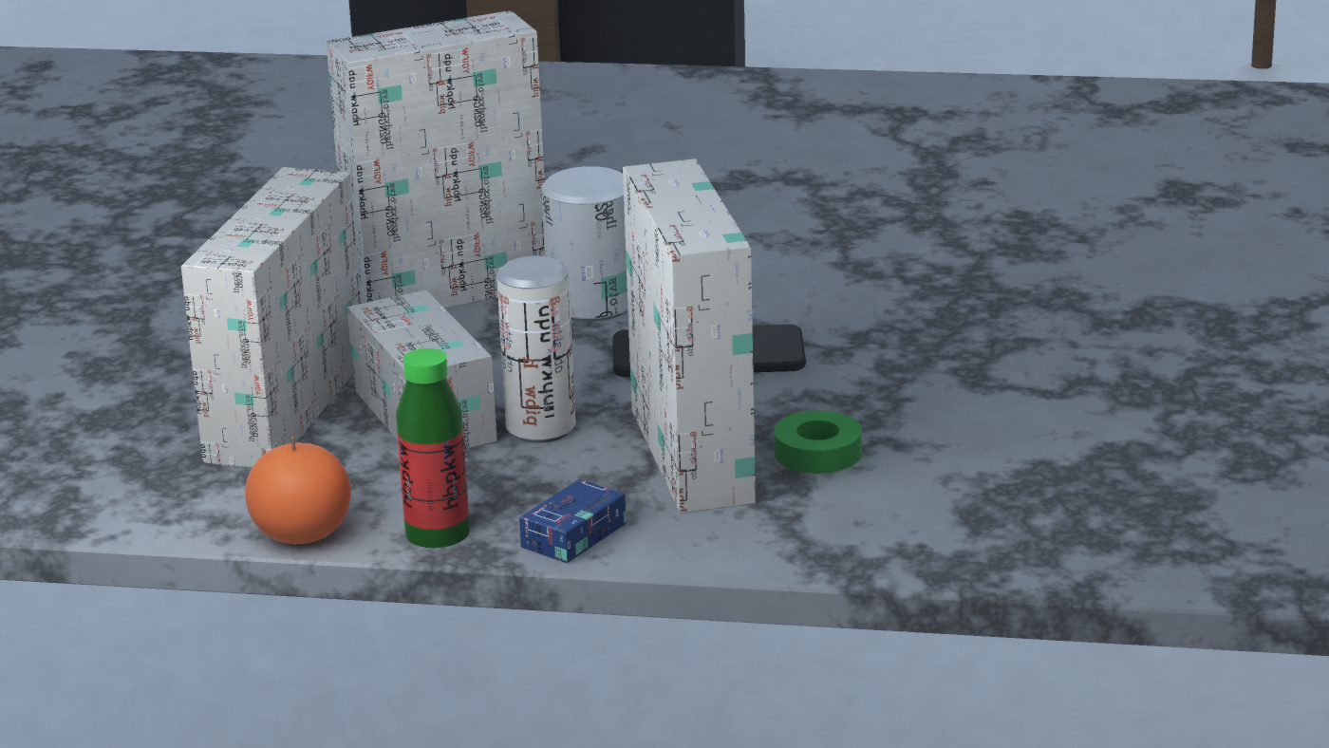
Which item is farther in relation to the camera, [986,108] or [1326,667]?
[1326,667]

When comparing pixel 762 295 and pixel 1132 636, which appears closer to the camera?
pixel 1132 636

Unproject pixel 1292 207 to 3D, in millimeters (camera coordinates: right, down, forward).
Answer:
(551, -146, 2563)

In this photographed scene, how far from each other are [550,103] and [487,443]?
71.9 centimetres

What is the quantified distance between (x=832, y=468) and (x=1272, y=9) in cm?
207.4

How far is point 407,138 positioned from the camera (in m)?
2.347

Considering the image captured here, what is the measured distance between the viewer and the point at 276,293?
2146 mm

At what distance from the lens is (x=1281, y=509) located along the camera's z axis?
207.4 cm

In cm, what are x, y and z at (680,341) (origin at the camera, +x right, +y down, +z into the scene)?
(1.1, -2.3, 203.4)

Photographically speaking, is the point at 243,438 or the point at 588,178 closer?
the point at 243,438

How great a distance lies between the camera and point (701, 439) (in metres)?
2.071

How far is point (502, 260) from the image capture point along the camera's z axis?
242.6cm

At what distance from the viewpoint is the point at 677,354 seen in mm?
2038

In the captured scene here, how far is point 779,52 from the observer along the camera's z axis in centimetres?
550.8

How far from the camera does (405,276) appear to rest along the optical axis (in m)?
2.396

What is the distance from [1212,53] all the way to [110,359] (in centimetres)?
346.2

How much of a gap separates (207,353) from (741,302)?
0.406 metres
